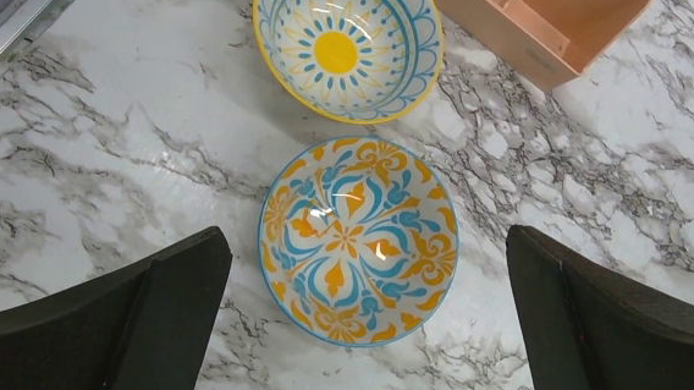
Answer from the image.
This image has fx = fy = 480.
Euclidean distance, fingertips → the bowl near (346,20)?
Answer:
Approximately 0.230 m
